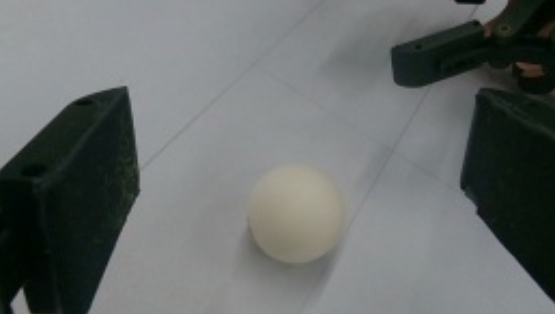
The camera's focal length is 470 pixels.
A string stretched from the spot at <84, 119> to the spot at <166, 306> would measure 11cm.
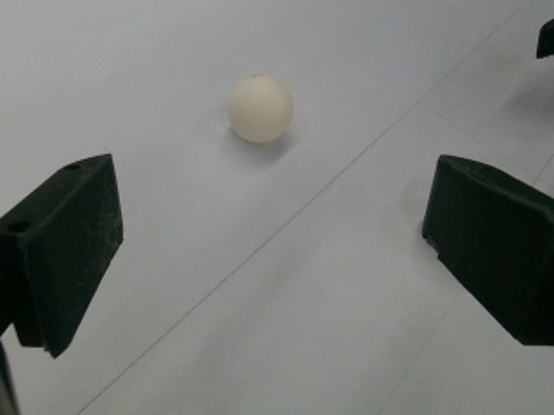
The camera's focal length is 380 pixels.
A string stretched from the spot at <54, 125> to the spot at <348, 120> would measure 19cm.
